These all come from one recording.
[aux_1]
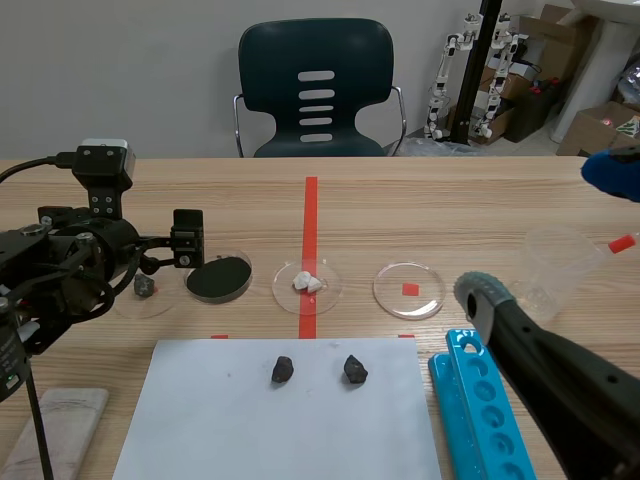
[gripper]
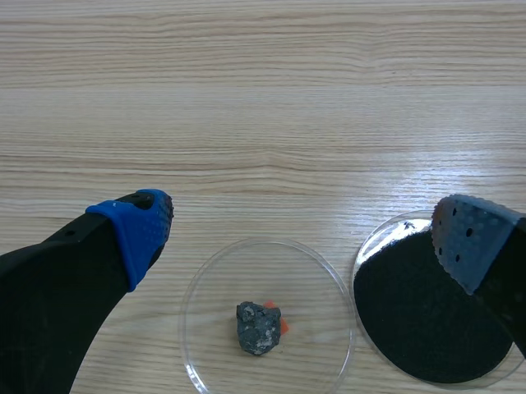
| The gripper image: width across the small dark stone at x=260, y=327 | 2.2 cm |
